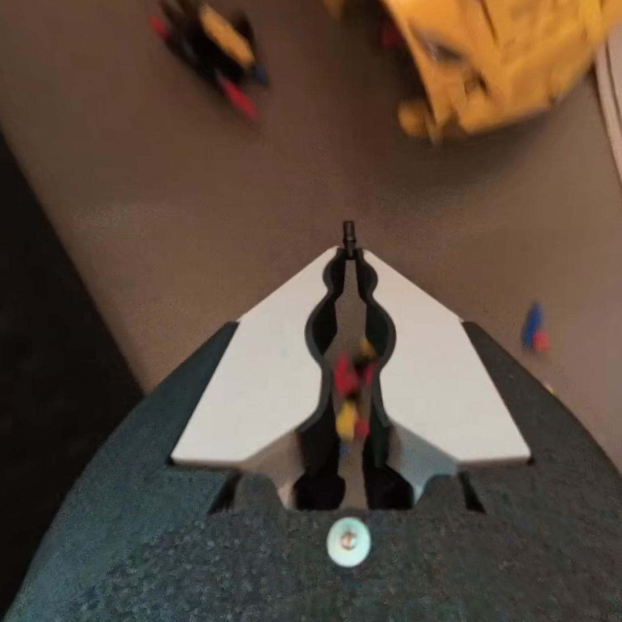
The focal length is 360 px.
Let me know whether the grey table near 156,163 is farther from the camera than 32 cm. Answer yes or no.
No.
Is the spot at pixel 2,243 further back in the scene than the small black pin near 348,233? Answer yes or no.
Yes.
camera-to-spot at pixel 388,3 minus camera-to-spot at pixel 407,376? No need to be exact.
5 cm.
